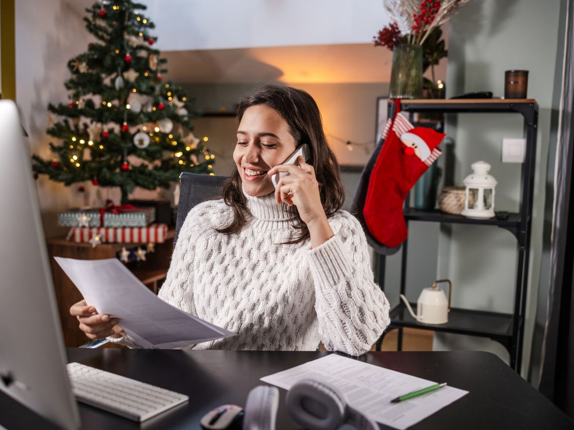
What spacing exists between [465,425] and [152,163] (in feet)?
9.85

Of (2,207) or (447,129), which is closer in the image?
(2,207)

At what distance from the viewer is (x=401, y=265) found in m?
3.39

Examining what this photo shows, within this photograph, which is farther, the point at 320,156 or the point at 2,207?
the point at 320,156

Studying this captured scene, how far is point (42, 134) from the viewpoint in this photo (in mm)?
3497

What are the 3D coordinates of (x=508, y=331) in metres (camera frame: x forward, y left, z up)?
(2.30, -0.90, -0.48)

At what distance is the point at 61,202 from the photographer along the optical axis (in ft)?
12.2

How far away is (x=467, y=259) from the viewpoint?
8.66 ft

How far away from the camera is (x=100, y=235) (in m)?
3.23

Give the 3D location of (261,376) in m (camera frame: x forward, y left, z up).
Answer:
(0.92, 0.04, -0.27)

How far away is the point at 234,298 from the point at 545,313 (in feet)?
5.60

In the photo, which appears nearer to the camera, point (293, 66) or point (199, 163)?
point (199, 163)

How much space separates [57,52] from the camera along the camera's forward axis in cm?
365

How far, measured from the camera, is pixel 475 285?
8.64ft

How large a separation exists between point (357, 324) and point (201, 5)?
3.43m

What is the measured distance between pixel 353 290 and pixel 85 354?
54cm

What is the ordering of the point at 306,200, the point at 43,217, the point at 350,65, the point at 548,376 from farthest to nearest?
the point at 350,65
the point at 43,217
the point at 548,376
the point at 306,200

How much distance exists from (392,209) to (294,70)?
106 inches

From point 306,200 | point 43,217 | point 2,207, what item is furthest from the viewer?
point 43,217

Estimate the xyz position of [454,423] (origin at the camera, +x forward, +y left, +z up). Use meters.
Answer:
(0.76, -0.23, -0.28)

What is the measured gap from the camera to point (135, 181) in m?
3.38

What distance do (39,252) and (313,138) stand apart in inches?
41.5

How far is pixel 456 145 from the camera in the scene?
262cm
